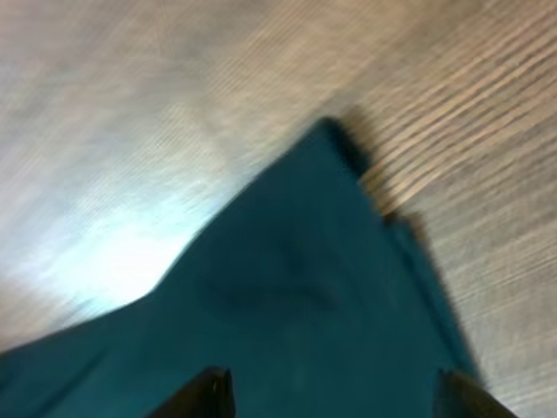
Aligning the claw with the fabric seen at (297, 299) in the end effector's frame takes 0.6 inches to the left and 1.6 inches down.
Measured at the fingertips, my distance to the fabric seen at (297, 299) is 4.0 inches.
